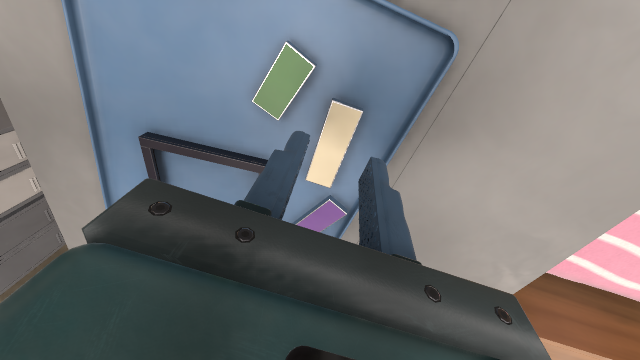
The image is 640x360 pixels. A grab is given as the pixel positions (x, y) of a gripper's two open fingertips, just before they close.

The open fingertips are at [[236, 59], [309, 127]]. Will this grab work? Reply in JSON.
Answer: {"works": true}

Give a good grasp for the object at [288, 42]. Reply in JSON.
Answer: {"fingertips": [[256, 60], [309, 102]]}

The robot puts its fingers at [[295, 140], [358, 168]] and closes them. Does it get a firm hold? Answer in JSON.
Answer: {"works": true}

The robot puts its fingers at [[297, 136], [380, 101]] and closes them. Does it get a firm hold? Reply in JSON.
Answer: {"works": true}

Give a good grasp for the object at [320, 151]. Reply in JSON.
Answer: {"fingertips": [[305, 136], [358, 153]]}

